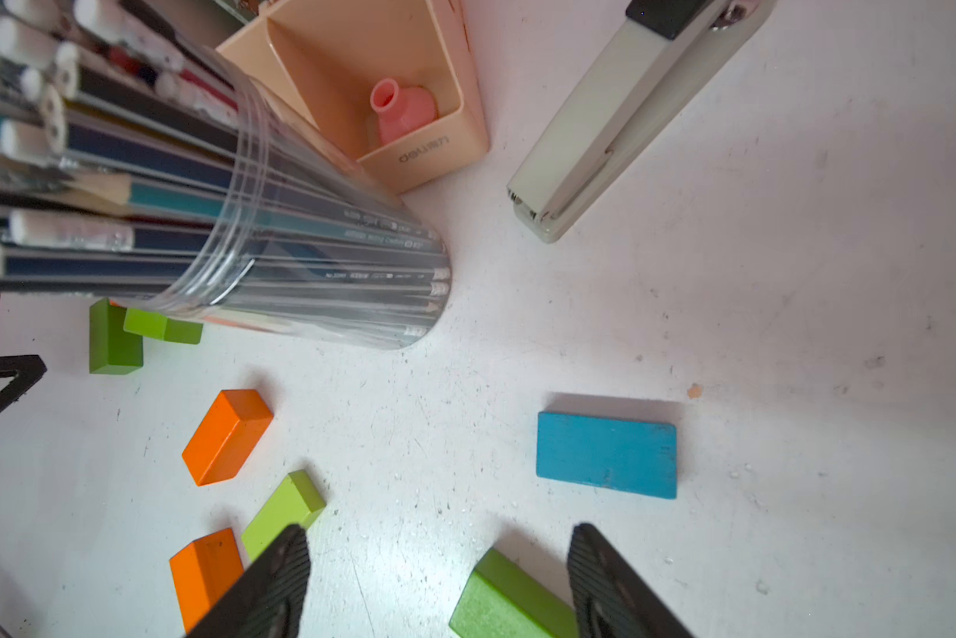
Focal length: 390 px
How far should the jaws open to grab the orange block seen at (238, 418), in mm? 38 mm
Estimate how far from the lens the beige organiser seen at (354, 30) is. Give it in mm. 214 mm
